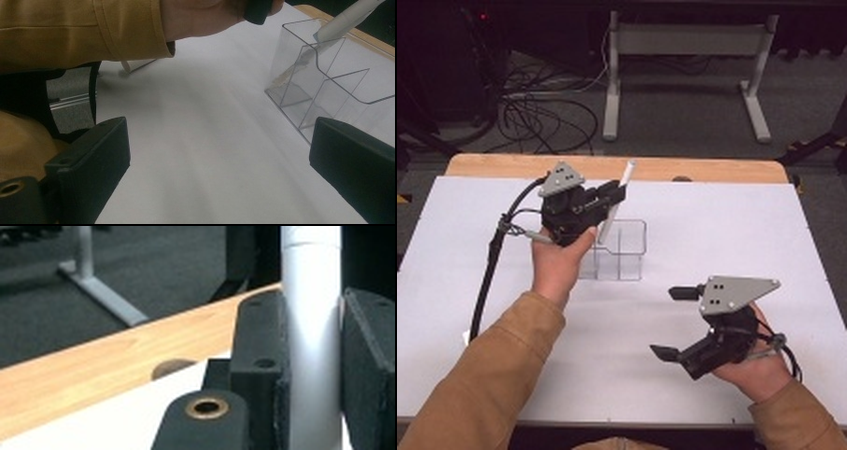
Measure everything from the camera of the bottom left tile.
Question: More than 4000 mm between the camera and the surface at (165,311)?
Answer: no

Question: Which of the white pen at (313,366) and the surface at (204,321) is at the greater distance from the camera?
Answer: surface at (204,321)

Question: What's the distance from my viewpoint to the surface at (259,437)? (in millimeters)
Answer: 76

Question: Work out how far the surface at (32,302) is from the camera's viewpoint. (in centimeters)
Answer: 179.0

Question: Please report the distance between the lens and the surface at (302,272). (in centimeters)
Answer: 9.1

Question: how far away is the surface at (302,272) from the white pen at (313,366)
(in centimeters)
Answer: 1.8

